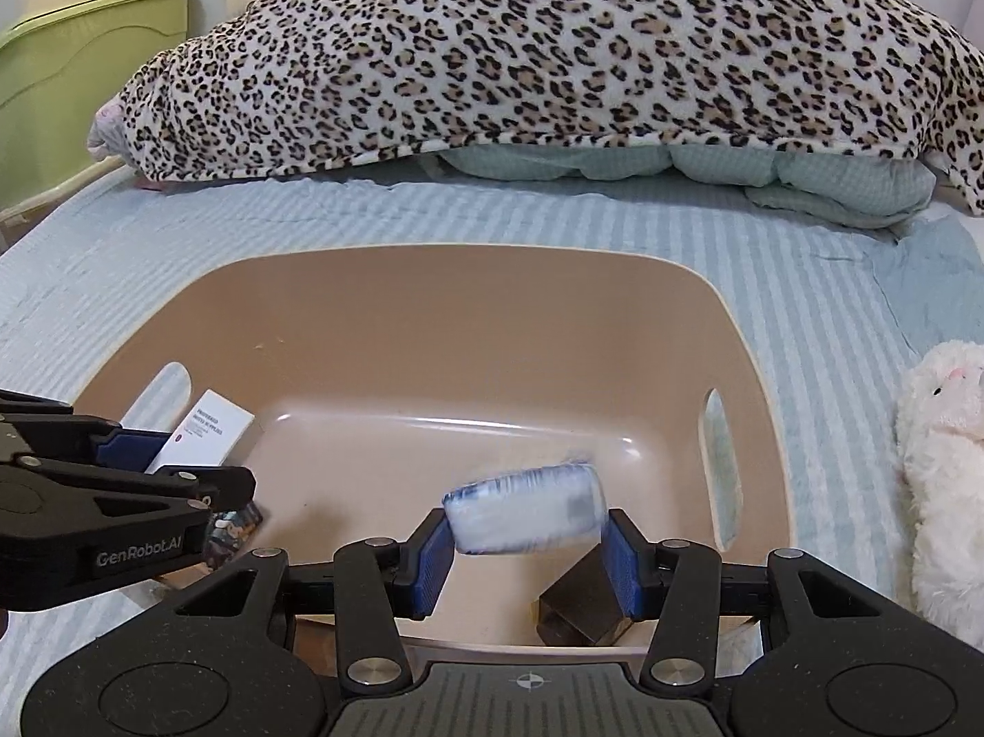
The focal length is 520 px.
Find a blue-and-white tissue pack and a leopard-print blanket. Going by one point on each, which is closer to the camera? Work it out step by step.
Blue-and-white tissue pack: pixel (538, 508), depth ≈ 12.6 cm
Leopard-print blanket: pixel (572, 33), depth ≈ 46.5 cm
Depths: 12.6 < 46.5
Answer: blue-and-white tissue pack
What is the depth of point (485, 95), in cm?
53.1
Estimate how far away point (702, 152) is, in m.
0.57
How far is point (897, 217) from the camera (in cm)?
53.8
